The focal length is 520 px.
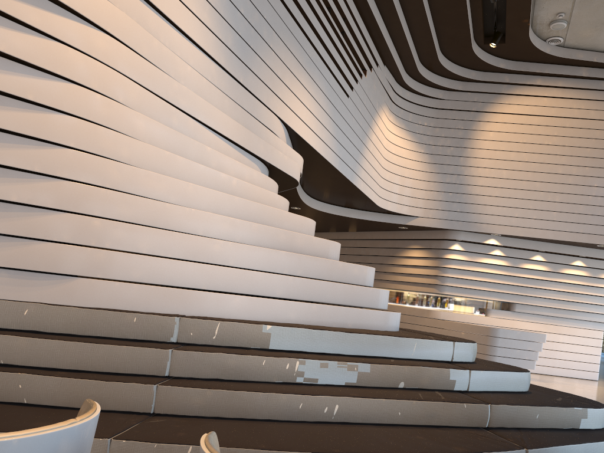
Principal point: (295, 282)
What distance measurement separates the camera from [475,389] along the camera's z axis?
392cm

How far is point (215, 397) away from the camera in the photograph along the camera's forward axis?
294 centimetres

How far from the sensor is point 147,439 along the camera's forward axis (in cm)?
246

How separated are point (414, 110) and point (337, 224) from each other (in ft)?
9.35

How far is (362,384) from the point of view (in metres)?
3.52

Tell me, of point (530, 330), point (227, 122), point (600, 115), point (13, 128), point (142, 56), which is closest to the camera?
point (13, 128)

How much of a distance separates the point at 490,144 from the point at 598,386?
519 cm

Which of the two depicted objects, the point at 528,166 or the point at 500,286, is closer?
the point at 528,166

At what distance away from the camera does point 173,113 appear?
3.67m

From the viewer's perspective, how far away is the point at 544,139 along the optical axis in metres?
9.94

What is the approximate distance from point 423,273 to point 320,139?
5405 millimetres

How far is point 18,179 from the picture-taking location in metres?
2.83

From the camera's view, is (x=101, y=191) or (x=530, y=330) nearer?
(x=101, y=191)

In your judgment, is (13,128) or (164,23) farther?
(164,23)

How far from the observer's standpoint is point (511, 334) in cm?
997

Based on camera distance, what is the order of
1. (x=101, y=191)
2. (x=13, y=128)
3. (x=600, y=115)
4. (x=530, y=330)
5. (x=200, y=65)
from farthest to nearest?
(x=530, y=330) → (x=600, y=115) → (x=200, y=65) → (x=101, y=191) → (x=13, y=128)

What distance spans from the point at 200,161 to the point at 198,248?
0.79 metres

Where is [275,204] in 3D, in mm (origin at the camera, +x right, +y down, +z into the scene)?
(-178, -684, 4571)

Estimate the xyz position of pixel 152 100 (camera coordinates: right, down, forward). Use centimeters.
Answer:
(-95, -121, 346)

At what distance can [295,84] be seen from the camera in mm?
5583

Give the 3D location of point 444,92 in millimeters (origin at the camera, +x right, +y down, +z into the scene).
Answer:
(2907, -3729, 10183)

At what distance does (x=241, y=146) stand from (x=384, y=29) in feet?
15.6

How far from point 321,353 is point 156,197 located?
154cm
